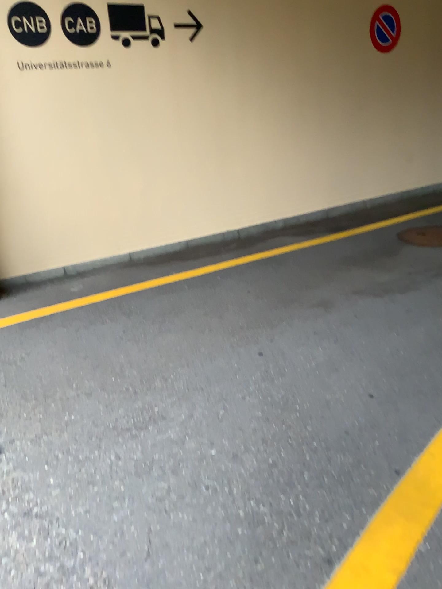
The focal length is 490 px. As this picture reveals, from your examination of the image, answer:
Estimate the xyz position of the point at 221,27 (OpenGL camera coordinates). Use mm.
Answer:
(10, 2480, -4637)

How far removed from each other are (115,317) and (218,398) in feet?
4.47

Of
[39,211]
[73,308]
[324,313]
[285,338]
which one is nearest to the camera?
[285,338]

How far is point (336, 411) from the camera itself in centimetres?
219

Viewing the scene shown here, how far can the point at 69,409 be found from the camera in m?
2.38

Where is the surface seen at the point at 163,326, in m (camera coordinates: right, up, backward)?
(-0.38, -0.26, -3.25)

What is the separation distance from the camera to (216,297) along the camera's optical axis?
3709 millimetres

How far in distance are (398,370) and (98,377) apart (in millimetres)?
1582

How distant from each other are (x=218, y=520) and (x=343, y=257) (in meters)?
3.17

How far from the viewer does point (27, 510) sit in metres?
1.79

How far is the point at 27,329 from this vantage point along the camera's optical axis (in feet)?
11.0

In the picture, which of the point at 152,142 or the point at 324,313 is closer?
the point at 324,313

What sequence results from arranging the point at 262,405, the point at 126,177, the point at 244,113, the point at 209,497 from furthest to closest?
the point at 244,113, the point at 126,177, the point at 262,405, the point at 209,497

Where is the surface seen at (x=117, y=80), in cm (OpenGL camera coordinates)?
(-91, 183, -430)

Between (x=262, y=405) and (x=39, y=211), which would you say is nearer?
(x=262, y=405)

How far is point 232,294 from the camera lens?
373 cm

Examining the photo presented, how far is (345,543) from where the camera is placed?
1.54m

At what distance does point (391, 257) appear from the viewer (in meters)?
4.33

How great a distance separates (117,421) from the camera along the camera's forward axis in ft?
7.41

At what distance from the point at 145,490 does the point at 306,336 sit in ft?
4.77

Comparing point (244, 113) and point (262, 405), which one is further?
point (244, 113)

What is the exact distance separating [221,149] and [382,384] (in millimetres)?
3313

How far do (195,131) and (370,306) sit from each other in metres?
2.57
